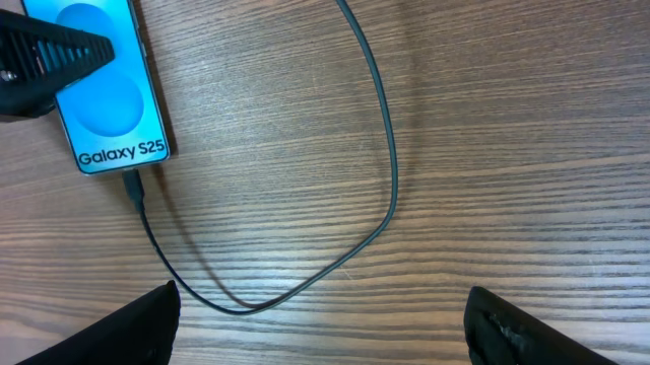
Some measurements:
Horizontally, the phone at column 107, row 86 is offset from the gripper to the left.
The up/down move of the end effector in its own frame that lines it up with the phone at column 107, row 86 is 3.4 cm up.
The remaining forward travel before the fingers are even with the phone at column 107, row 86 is 18.1 cm.
